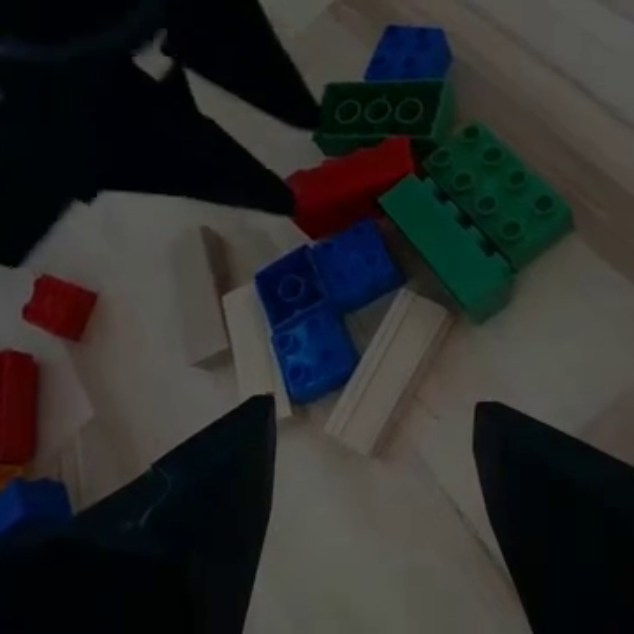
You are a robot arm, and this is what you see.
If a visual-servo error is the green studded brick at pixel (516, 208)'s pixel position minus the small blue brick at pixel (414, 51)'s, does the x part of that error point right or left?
right

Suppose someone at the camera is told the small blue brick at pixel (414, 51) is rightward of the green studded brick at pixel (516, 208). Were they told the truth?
no

